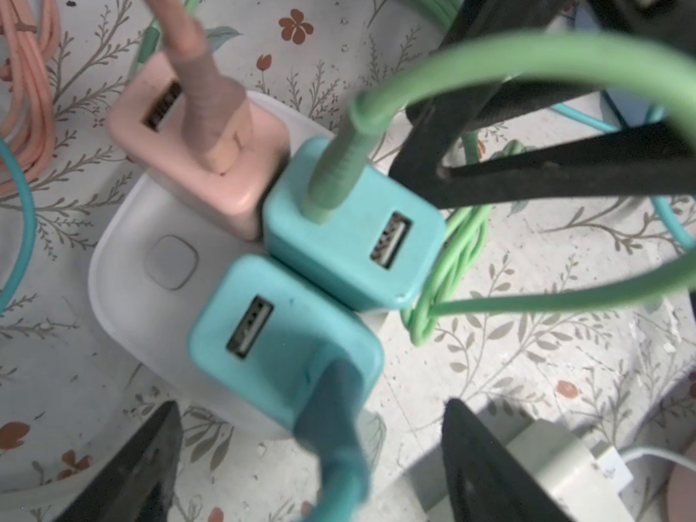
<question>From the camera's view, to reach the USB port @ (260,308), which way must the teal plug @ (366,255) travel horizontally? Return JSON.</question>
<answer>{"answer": "left"}</answer>
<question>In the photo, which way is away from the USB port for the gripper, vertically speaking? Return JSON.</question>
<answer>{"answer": "down"}</answer>
